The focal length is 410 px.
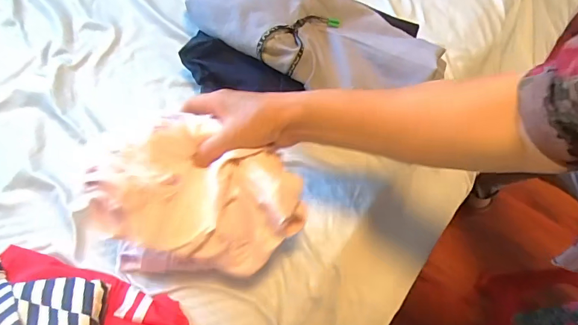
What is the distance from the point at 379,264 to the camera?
0.58 meters

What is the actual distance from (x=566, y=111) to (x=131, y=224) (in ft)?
1.23

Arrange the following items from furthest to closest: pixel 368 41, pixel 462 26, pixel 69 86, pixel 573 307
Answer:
1. pixel 462 26
2. pixel 69 86
3. pixel 368 41
4. pixel 573 307

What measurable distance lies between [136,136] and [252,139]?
0.23 meters

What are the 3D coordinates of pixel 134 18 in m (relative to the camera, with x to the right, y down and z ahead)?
(-0.234, -0.218, 0.623)

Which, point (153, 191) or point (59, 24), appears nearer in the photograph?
point (153, 191)

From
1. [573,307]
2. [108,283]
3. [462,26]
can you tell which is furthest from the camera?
[462,26]

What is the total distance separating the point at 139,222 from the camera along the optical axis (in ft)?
1.26

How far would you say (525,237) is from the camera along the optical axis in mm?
973

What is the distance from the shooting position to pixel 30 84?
56.9 centimetres

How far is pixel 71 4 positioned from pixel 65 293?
0.45 meters

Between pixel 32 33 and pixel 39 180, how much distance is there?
0.26 metres

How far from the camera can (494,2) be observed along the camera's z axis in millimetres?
690

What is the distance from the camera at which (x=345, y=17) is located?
548 mm

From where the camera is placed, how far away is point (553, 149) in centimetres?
33.1

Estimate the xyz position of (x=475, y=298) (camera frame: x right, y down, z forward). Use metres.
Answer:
(0.435, 0.319, 0.963)

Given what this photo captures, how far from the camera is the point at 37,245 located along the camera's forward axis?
47.9 centimetres

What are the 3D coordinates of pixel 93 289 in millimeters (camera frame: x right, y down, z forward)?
(-202, 131, 425)

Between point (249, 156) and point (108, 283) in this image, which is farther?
point (108, 283)

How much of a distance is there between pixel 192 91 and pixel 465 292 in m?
0.78

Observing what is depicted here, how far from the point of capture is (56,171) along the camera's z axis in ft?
1.68

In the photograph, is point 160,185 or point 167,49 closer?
point 160,185

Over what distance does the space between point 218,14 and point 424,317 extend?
0.82 meters
